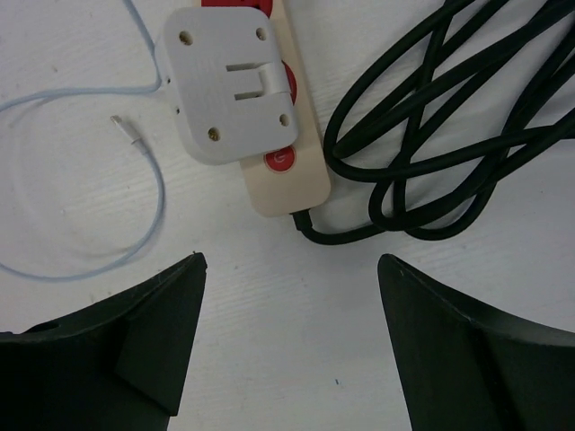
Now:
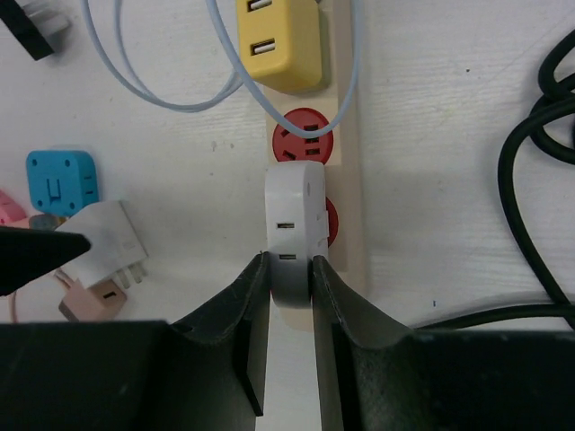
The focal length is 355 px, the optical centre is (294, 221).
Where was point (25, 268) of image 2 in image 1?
out of view
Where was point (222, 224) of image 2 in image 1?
hidden
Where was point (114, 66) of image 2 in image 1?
out of view
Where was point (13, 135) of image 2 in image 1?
out of view
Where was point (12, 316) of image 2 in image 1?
out of view
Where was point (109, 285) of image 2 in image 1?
out of view
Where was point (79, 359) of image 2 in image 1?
on the gripper
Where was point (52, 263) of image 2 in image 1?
out of view
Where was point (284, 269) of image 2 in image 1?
on the gripper
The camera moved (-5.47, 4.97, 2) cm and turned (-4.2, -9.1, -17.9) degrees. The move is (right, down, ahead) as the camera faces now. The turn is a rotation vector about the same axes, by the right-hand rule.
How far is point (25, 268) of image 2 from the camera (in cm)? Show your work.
Same point in image 1: out of view, so can't triangulate
Depth ≈ 21.4 cm
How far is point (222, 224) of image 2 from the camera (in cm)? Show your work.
Same point in image 1: hidden, so can't triangulate
Depth ≈ 26.6 cm
